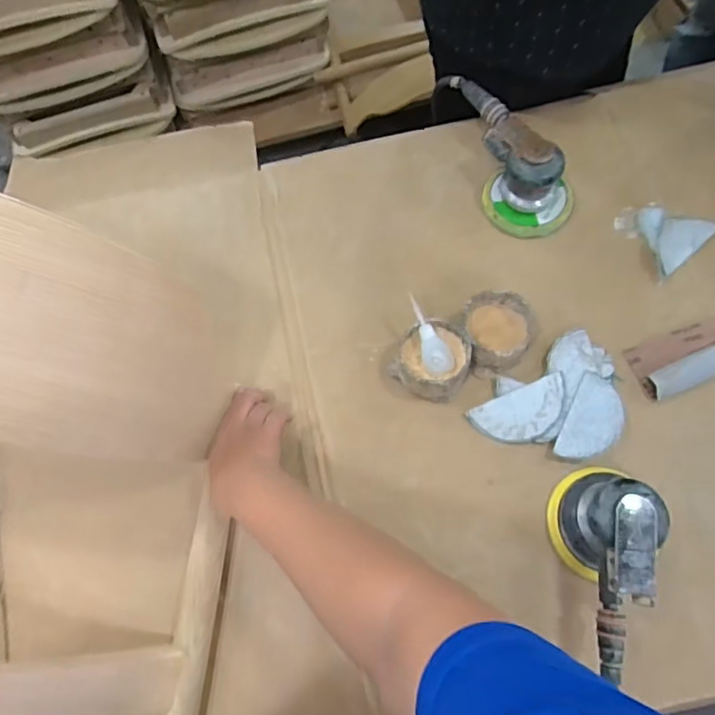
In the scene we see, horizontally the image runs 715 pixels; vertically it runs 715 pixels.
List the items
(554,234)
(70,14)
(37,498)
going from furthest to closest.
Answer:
(70,14)
(554,234)
(37,498)

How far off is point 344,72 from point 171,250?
3.387 feet

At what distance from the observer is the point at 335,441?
2.172 feet

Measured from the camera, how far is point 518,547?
0.601 m

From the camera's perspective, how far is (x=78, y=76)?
133.3cm

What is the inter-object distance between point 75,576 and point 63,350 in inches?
12.31

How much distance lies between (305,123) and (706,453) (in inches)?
53.83

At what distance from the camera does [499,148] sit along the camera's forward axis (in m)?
0.713

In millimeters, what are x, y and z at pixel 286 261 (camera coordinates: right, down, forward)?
(-93, -126, 742)

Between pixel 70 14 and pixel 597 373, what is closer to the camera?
pixel 597 373

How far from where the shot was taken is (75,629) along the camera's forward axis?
0.598 meters

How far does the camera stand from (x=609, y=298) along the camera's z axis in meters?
0.705

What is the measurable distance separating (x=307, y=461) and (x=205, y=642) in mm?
209

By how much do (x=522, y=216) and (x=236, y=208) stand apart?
386 millimetres

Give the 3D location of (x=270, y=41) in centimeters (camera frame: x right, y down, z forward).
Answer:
(-22.0, -80.2, 143.4)

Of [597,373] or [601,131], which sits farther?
[601,131]

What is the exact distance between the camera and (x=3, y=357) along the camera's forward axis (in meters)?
0.413

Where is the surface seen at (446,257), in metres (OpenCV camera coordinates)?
(0.114, -0.129, 0.726)

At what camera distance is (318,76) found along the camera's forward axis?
60.02 inches

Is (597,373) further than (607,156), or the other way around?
(607,156)

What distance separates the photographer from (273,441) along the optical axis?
571 mm

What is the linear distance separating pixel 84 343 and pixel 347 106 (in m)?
1.247

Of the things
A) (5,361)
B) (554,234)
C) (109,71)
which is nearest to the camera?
(5,361)
